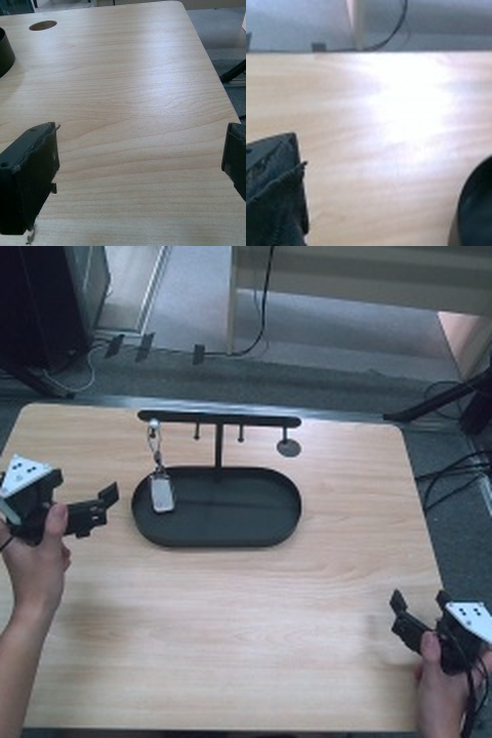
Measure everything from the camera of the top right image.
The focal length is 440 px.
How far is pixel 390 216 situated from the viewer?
282 mm

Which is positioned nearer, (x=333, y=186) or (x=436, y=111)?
(x=333, y=186)

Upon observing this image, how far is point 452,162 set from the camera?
1.049 feet

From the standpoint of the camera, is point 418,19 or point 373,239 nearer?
point 373,239

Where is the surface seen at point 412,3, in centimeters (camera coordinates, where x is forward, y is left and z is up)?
(193.9, -19.3, 52.3)

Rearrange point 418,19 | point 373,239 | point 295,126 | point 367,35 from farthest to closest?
point 418,19, point 367,35, point 295,126, point 373,239

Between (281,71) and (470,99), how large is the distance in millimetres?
162

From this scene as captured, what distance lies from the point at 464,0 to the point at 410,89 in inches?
69.43

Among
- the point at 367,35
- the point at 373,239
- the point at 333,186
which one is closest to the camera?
the point at 373,239

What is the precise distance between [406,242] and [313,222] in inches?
2.25

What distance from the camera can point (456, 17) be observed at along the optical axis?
1891 mm

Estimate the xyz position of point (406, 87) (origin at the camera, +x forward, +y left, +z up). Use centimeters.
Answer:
(39.0, -3.4, 3.1)

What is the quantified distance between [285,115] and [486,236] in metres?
0.177

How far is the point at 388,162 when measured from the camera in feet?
1.044

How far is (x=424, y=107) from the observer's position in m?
0.368

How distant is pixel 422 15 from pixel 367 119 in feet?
5.269

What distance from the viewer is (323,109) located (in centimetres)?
36.1

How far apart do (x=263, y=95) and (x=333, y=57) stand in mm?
79

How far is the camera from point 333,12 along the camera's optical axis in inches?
70.47

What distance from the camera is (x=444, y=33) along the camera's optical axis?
176.3 centimetres

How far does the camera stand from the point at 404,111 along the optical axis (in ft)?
1.193

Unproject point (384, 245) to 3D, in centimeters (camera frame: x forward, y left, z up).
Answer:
(26.5, -0.9, -7.3)

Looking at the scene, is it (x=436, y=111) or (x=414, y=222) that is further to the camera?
(x=436, y=111)
